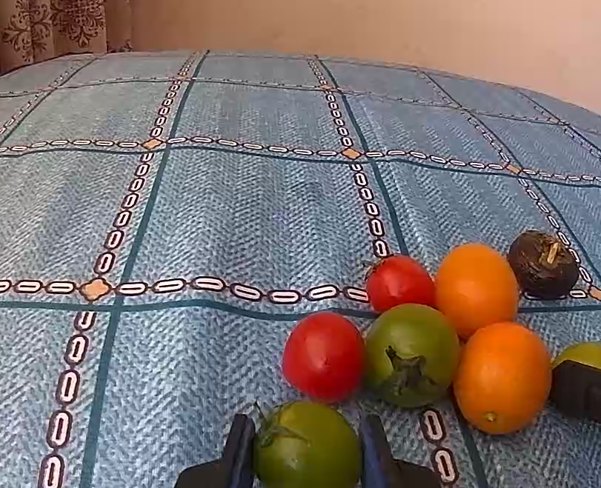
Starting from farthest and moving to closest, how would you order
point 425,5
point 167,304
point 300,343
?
point 425,5, point 167,304, point 300,343

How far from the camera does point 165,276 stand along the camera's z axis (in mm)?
182

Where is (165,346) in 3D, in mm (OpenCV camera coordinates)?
(-48, 35, 155)

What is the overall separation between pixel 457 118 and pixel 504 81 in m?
0.957

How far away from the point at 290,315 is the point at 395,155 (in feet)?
0.535

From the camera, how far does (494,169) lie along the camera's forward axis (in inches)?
12.23

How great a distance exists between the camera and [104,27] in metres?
0.701

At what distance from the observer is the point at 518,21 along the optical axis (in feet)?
3.428

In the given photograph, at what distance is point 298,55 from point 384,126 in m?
0.235

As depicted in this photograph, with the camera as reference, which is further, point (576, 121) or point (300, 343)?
point (576, 121)

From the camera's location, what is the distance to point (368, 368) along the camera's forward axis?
14.4 centimetres

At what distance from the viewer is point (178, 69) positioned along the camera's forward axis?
15.85 inches

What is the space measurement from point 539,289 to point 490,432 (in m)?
0.092

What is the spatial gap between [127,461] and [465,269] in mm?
141

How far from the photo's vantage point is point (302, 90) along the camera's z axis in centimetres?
38.2

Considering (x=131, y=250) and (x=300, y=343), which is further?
(x=131, y=250)

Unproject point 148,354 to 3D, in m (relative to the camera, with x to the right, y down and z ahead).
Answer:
(-0.054, 0.038, 0.152)

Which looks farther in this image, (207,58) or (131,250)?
(207,58)

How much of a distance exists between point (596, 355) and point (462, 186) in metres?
0.159

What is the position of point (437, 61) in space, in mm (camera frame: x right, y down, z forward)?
(360, -500, 1124)

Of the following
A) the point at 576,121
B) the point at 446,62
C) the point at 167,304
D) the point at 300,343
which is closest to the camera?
the point at 300,343

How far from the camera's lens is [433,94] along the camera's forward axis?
17.38 inches

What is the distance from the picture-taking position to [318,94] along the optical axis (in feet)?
1.244
